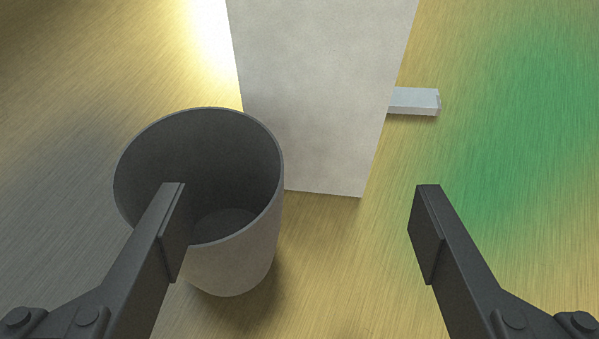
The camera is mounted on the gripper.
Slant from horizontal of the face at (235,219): 0°
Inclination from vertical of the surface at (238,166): 5°
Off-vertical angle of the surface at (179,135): 3°
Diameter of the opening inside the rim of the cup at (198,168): 7 cm
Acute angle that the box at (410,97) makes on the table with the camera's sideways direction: 4°
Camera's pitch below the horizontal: 55°
